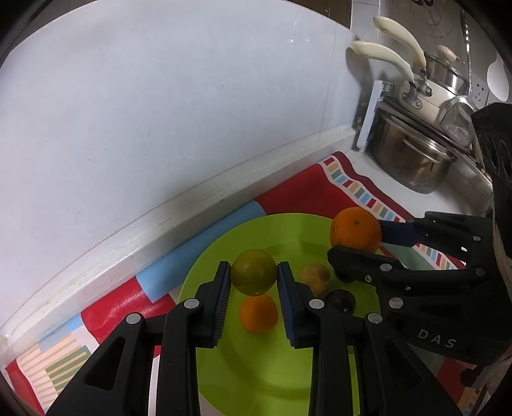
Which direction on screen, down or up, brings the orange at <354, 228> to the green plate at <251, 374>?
down
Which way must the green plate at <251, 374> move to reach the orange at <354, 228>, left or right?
right
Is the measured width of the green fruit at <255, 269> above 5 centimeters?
nope
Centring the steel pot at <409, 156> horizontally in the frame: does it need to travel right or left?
left
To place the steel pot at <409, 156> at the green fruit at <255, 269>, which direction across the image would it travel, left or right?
left
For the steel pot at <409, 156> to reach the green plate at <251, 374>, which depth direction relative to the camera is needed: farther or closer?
closer
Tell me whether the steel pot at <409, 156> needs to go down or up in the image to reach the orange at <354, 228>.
down
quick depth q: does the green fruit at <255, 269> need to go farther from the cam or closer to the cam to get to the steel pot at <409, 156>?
farther
